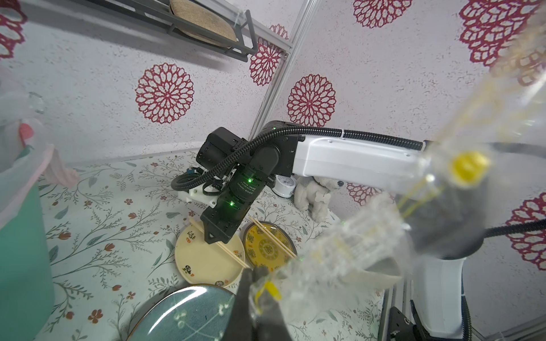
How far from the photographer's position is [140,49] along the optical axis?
1.444 feet

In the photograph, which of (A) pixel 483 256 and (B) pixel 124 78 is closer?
(B) pixel 124 78

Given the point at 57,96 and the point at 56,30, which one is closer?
the point at 56,30

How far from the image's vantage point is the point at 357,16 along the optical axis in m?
0.616

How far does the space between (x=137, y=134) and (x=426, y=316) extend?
751 mm

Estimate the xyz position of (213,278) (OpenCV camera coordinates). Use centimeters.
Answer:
(-9.2, 20.2, 37.7)

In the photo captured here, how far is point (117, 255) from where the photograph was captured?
347 mm

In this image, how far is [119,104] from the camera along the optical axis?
47.2cm

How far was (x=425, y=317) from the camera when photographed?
334mm

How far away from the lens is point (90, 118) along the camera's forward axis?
448mm

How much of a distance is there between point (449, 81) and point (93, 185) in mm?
928

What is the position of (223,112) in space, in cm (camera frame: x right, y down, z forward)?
(-13.9, -19.9, 73.0)

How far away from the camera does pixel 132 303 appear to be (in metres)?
0.306

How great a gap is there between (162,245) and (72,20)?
0.426 metres

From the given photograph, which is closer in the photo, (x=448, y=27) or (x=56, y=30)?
(x=56, y=30)

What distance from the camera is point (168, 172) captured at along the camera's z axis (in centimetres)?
54.8

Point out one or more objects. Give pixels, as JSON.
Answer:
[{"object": "empty clear crinkly packaging sleeve", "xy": [339, 245]}]

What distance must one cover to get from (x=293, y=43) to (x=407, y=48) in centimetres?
37.4
